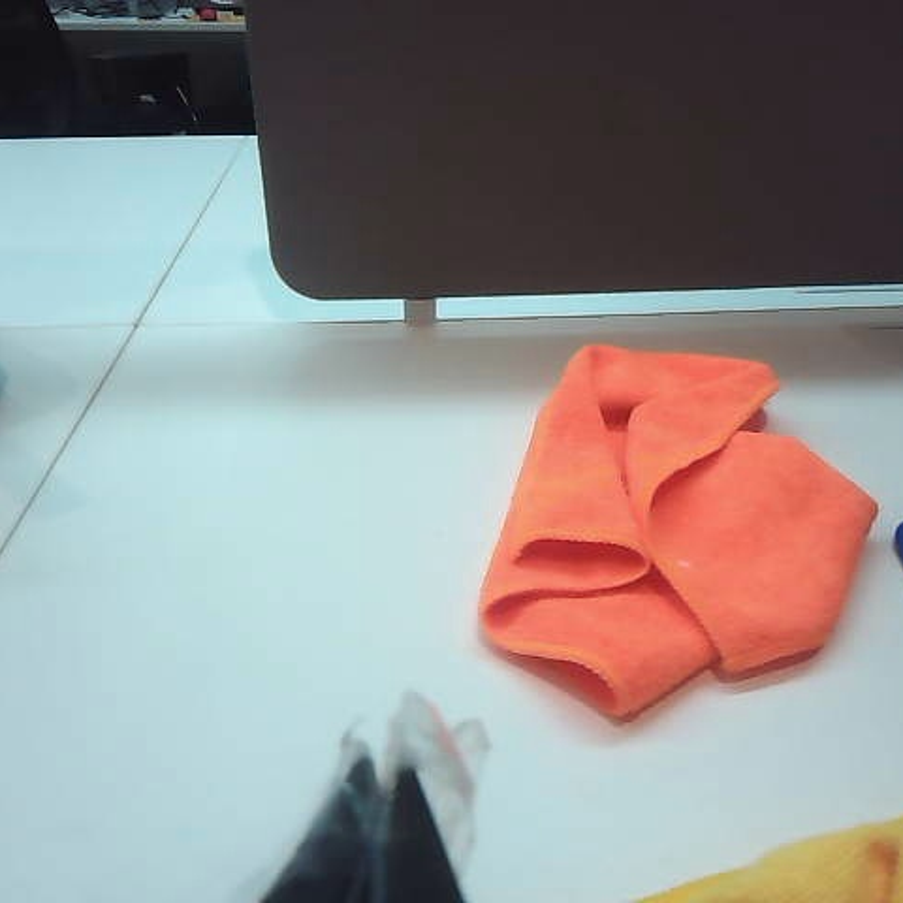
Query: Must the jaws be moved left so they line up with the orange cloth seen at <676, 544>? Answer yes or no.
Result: No
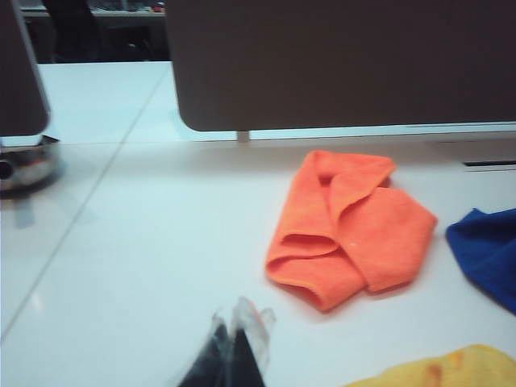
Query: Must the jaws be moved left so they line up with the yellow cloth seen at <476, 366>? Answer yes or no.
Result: No
